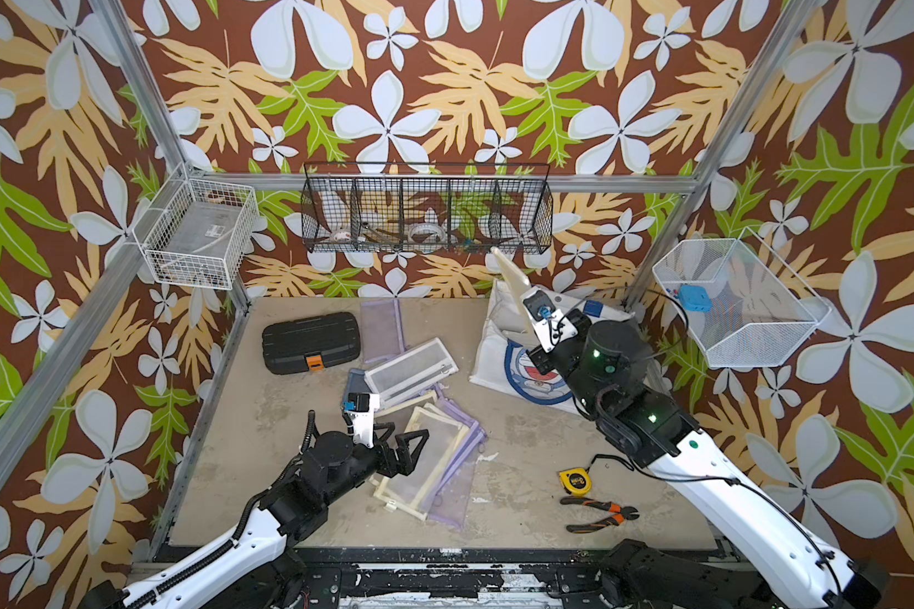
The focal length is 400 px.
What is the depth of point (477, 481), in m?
0.901
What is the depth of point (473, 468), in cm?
91.2
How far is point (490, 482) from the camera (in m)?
0.889
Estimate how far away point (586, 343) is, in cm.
48.6
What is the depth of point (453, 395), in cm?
103.0
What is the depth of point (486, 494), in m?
0.878
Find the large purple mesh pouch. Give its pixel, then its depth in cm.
(449, 503), 86.0 cm
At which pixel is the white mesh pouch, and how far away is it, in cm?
(428, 363), 104.6 cm
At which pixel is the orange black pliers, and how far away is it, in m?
(622, 513), 0.843 m
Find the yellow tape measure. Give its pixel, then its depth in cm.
(577, 481), 86.3 cm
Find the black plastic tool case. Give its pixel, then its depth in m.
(307, 344), 1.050 m
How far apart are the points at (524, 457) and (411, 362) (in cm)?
35.9
